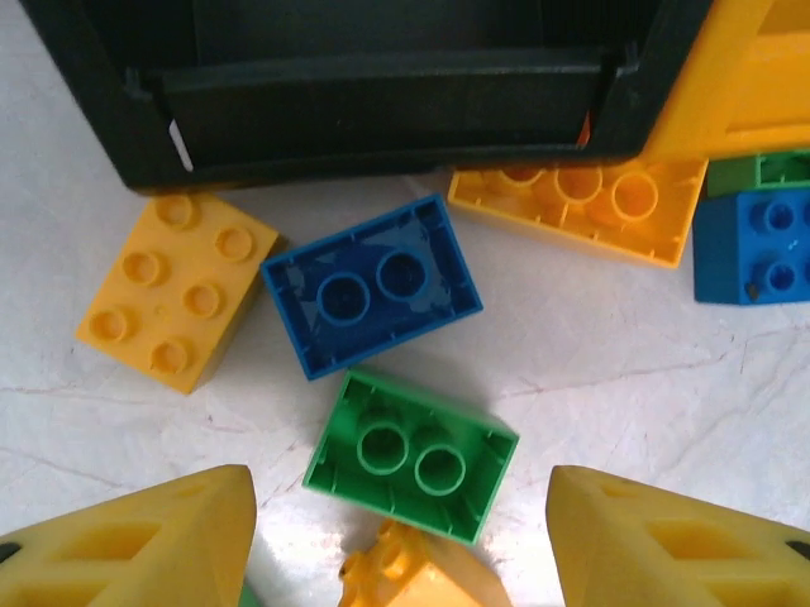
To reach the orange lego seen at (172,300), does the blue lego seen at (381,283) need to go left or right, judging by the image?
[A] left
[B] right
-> A
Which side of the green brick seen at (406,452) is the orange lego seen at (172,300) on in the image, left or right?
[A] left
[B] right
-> A
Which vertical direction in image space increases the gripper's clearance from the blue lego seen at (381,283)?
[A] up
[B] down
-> B
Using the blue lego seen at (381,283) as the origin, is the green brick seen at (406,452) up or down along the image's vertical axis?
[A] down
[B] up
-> A
